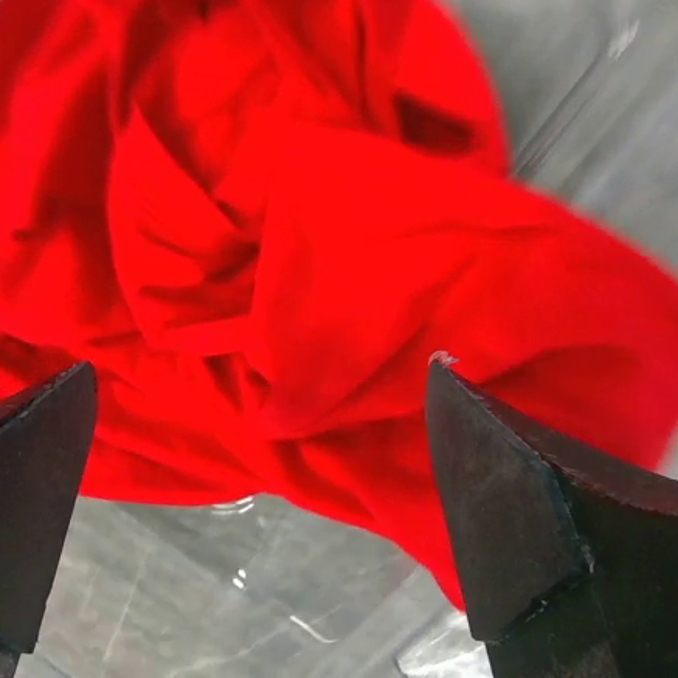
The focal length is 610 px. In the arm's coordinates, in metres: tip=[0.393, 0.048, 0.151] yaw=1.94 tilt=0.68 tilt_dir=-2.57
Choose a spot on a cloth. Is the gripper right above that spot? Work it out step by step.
Cloth: at (202, 169)
Going straight down, the gripper lands at: (288, 329)
Offset right in the image ≈ -0.037 m
Offset up in the image ≈ 0.050 m
Image right, in the arm's axes = (cos(yaw), sin(yaw)) = (cos(1.94), sin(1.94)) = (-0.361, 0.933)
Image up, in the arm's axes = (-sin(yaw), cos(yaw)) = (-0.933, -0.361)
Move = offset right × image right + offset up × image up = -0.037 × (-0.361, 0.933) + 0.050 × (-0.933, -0.361) = (-0.033, -0.053) m
Target = tip + move = (0.393, 0.048) + (-0.033, -0.053) = (0.360, -0.005) m
Distance to move = √((-0.033)² + (-0.053)²) = 0.062 m
Lined up (within 0.02 m)? 0.062 ≥ 0.02, so no
